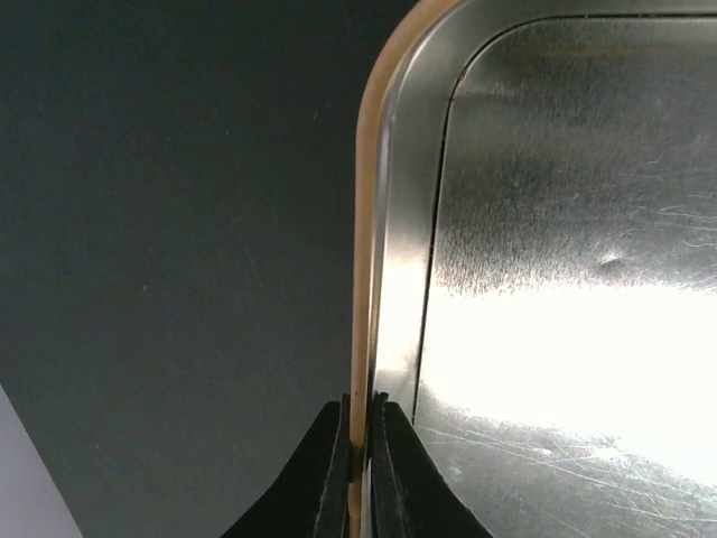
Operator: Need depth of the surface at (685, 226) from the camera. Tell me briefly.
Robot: Looks like 0.094 metres.
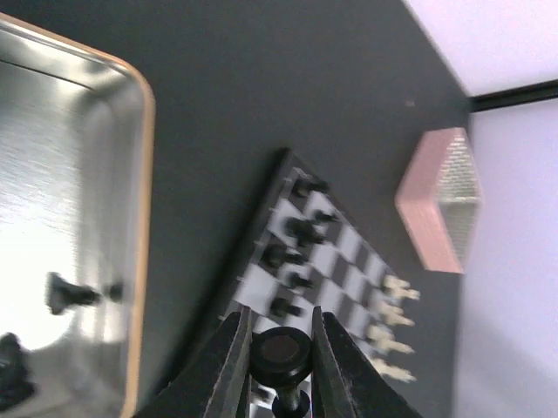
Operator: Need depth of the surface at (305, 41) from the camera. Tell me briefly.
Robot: Looks like 0.341 metres.
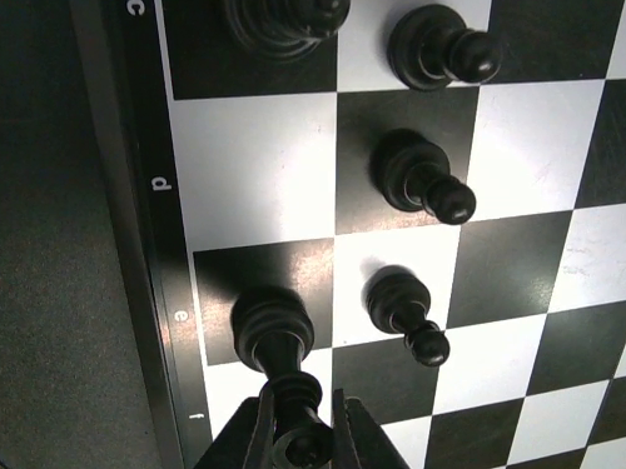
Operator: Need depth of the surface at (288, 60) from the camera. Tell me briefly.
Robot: Looks like 0.089 metres.
